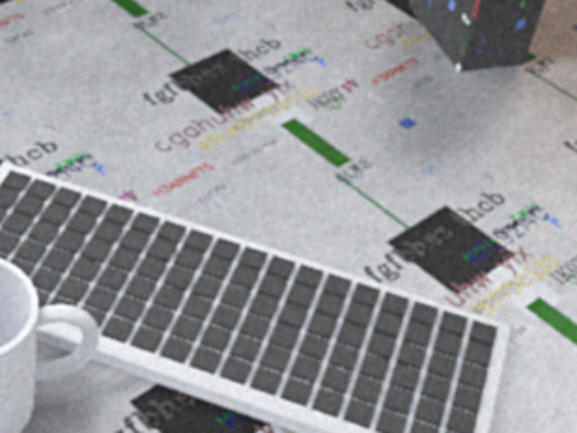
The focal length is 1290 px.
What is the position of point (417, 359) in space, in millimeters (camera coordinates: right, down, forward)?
(77, 86, 804)

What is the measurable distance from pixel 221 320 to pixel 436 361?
133 millimetres

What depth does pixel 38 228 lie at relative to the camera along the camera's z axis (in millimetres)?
834

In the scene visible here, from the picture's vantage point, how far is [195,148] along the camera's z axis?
94.5 cm

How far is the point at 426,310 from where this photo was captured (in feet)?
2.74

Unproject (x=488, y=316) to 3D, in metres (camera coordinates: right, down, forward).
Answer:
(0.129, 0.065, 0.865)

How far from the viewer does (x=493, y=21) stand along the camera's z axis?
3.413ft

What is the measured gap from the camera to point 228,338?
79.1cm

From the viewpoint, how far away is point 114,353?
30.43 inches

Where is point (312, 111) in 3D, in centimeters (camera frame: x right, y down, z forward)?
(1.9, -8.2, 99.9)

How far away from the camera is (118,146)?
3.062 ft

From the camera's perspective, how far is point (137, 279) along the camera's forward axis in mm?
815

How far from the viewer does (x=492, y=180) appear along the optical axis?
0.97 m
